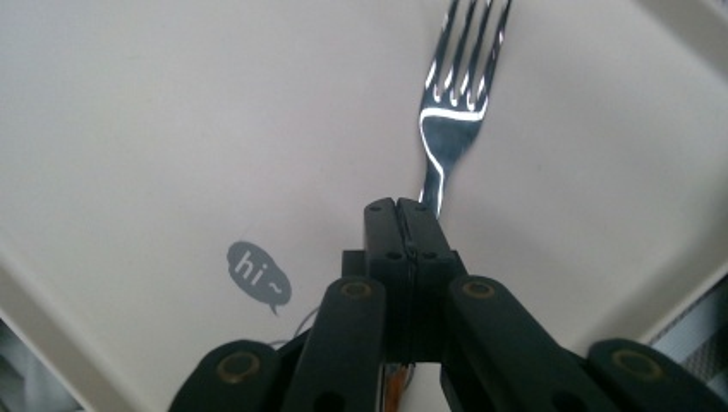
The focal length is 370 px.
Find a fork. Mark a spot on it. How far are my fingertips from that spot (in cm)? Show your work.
Where the fingertips would meet: at (392, 227), depth ≈ 11.2 cm
Fork: at (454, 107), depth ≈ 14.4 cm
Forward = object depth - fingertip depth = 14.4 - 11.2 = 3.2 cm
Right of the fingertips ≈ 2.6 cm
Down from the fingertips ≈ -4.5 cm
Distance = sqrt(forward^2 + right^2 + down^2) = sqrt(3.2^2 + 2.6^2 + (-4.5)^2) = 6.1 cm
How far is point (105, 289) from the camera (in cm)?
16.1
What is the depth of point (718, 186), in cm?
13.4
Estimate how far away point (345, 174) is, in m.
0.15
